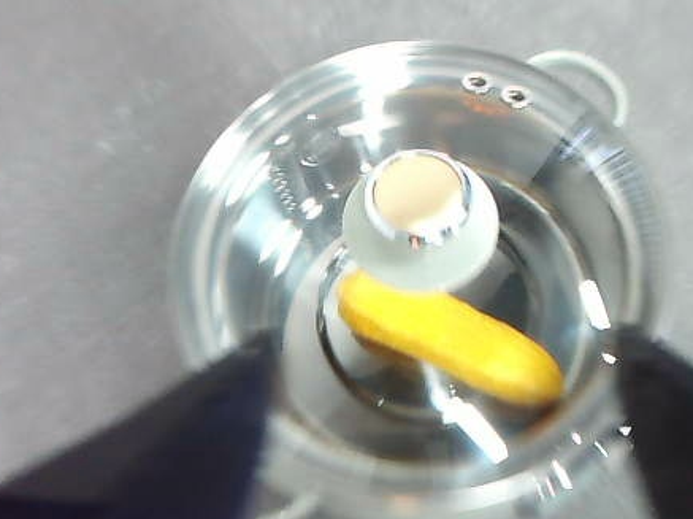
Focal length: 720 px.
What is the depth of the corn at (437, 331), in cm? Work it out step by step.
Physical size ≈ 13.1 cm
Edges: (337, 289), (561, 384)
Size in pixels = √((561 − 337)² + (384 − 289)²) = 243 px
Distance from the camera = focal length × physical size ÷ size in pixels = 720 × 13.1 ÷ 243 = 38.8 cm
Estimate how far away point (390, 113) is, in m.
0.405
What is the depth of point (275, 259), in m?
0.401
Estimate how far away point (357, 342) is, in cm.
44.1
